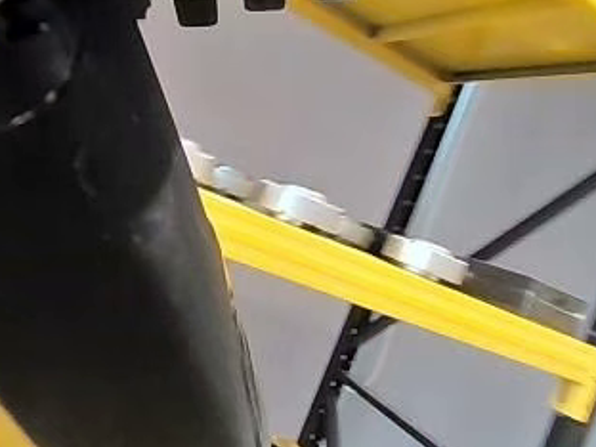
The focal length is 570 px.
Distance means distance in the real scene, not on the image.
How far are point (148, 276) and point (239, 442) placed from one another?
0.042 metres

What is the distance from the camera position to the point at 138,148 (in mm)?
63

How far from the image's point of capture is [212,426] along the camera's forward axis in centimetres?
9.1

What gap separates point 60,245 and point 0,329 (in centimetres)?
1.5

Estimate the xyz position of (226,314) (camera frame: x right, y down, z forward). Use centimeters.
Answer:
(-1.1, 1.3, 8.6)

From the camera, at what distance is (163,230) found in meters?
0.068

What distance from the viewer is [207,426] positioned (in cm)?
9.0

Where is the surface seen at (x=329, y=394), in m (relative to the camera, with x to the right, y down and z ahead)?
(0.047, 0.273, 0.989)

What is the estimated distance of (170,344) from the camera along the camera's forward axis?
77mm

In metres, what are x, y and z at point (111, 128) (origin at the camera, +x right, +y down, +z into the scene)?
(-0.020, -0.010, 0.059)

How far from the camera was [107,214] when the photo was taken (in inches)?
2.41

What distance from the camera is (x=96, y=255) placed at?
6.3 centimetres

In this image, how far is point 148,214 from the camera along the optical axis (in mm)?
65

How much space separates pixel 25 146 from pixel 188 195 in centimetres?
2.4

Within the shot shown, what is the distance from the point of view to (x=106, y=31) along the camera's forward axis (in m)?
0.057
